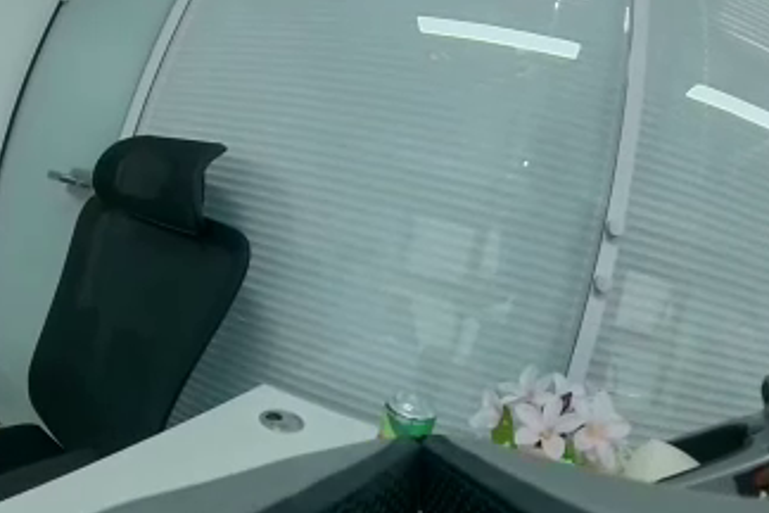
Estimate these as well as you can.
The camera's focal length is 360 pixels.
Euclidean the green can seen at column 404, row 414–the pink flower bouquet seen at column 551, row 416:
6.6 in
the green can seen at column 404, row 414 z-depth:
15.8 in
